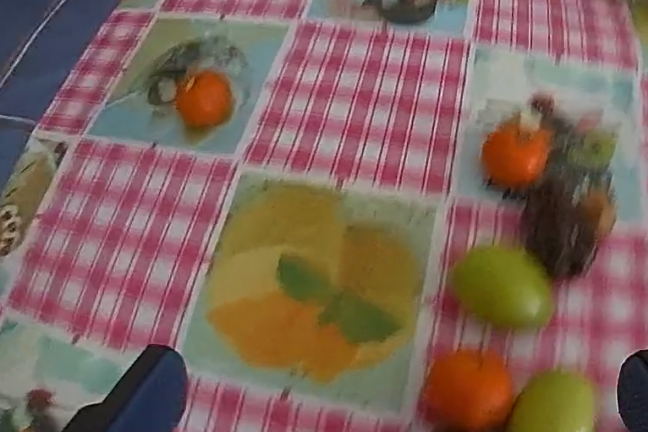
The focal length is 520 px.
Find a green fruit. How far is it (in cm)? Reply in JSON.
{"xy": [504, 287], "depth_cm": 23.3}
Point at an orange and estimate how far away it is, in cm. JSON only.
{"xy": [466, 390], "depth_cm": 20.9}
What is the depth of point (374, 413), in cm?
23.1
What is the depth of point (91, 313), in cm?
24.8
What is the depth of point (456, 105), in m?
0.327
